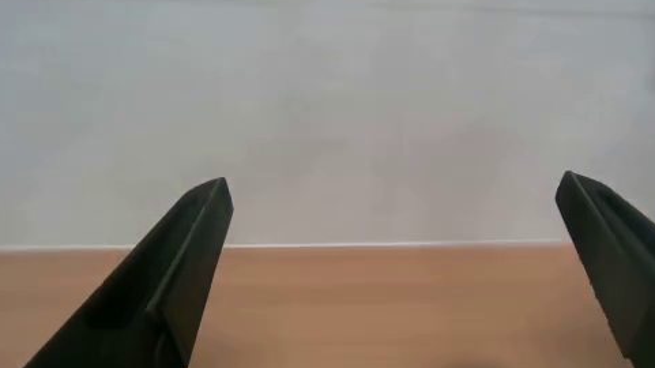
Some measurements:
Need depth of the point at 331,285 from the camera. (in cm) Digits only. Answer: 73.7
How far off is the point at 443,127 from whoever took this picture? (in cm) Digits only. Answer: 70.3
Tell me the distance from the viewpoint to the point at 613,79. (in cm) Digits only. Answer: 66.6
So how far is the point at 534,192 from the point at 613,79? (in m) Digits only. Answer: 0.221
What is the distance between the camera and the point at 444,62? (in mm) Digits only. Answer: 651
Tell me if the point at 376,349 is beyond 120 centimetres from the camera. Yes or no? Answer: No
